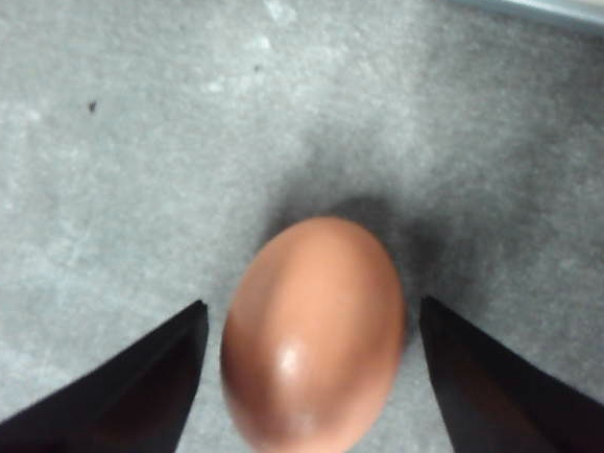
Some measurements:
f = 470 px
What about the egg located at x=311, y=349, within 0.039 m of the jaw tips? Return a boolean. True
